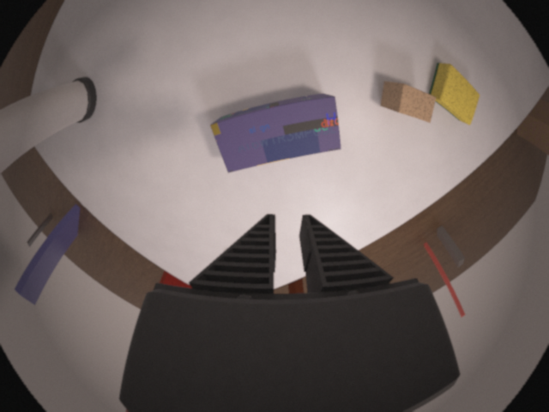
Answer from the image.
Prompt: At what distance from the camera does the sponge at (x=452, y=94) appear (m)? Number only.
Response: 0.172

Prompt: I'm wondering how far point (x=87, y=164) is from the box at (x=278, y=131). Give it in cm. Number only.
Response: 42.4

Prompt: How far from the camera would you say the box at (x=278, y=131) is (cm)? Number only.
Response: 21.0

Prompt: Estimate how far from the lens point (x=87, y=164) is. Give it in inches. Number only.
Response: 10.7

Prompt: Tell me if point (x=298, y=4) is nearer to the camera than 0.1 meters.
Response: no

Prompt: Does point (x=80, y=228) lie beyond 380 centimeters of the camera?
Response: no

